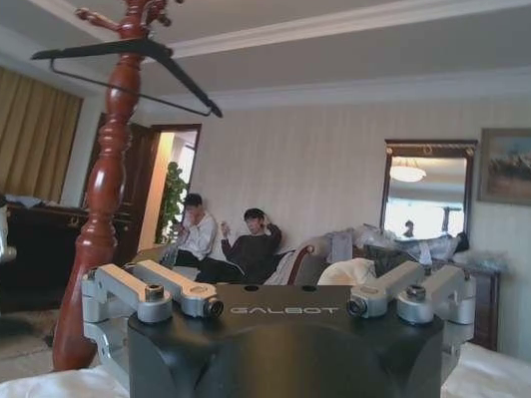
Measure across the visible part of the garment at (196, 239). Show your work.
Actual size ≈ 41.6 cm
Edges: (192, 254), (203, 217)
Size in pixels = √((203 − 192)² + (254 − 217)²) = 39 px
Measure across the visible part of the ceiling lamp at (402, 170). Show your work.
Actual size ≈ 28.3 cm
Edges: (390, 170), (424, 170)
Size in pixels = 424 − 390 = 34 px
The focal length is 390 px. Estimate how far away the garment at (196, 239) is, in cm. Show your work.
Depth = focal length × actual size / size in pixels = 390 × 41.6 / 39 = 416.0 cm
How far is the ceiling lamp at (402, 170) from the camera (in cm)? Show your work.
Depth = focal length × actual size / size in pixels = 390 × 28.3 / 34 = 324.6 cm
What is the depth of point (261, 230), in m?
4.035
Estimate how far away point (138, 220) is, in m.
5.275
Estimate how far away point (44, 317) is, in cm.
290.5
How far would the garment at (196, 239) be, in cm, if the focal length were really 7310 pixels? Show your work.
Depth = focal length × actual size / size in pixels = 7310 × 41.6 / 39 = 7797.3 cm
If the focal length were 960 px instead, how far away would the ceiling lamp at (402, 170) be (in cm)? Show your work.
Depth = focal length × actual size / size in pixels = 960 × 28.3 / 34 = 799.1 cm
